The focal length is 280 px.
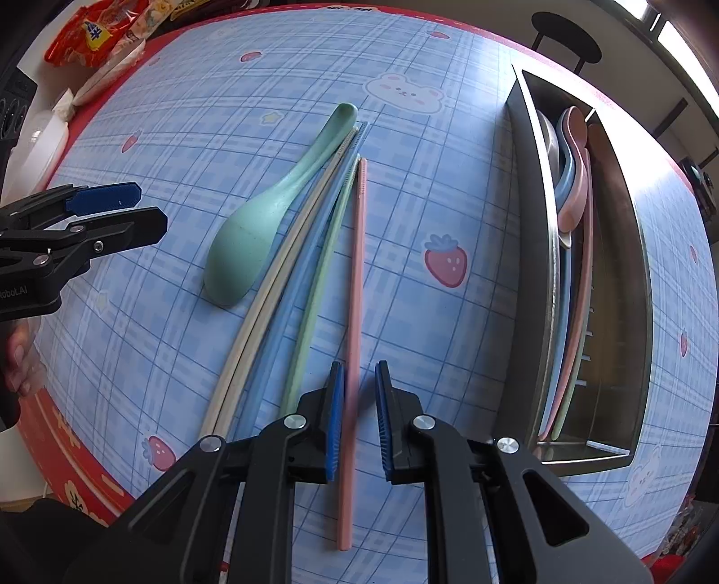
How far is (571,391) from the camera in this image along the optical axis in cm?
11.9

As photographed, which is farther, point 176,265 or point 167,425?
point 176,265

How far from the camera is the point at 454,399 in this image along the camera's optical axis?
12.8cm

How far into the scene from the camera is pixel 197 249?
149 mm

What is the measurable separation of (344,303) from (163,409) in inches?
5.07

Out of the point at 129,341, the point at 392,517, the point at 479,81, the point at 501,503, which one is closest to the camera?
the point at 501,503

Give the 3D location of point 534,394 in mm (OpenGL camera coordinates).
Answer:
(70, -38, -89)

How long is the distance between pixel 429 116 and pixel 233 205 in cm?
15.5

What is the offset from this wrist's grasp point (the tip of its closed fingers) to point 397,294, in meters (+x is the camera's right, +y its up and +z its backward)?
(0.019, 0.039, -0.011)

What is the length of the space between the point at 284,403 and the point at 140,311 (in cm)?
11.6

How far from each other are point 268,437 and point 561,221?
0.184m

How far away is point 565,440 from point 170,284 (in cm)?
26.4

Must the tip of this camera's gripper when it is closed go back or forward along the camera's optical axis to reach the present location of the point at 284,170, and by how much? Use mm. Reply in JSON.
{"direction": "forward", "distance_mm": 30}

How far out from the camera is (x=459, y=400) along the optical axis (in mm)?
127

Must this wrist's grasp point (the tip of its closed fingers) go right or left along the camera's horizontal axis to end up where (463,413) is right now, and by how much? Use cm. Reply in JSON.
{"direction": "right", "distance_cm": 5.3}

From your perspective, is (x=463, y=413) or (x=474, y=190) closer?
(x=463, y=413)

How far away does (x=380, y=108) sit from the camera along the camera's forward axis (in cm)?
17.2

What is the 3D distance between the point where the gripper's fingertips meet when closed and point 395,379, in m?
0.018

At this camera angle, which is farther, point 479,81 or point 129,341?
point 479,81

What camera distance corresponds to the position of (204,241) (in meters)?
0.150

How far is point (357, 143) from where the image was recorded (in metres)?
0.161

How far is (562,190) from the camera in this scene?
0.424 ft

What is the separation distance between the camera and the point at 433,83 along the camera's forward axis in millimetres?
181

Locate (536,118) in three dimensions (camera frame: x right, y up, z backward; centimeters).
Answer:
(11.6, 11.7, -12.2)

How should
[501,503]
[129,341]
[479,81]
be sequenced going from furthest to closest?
[479,81] → [129,341] → [501,503]

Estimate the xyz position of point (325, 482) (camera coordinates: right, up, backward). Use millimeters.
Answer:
(-9, -53, -67)

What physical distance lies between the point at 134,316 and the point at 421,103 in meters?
0.261
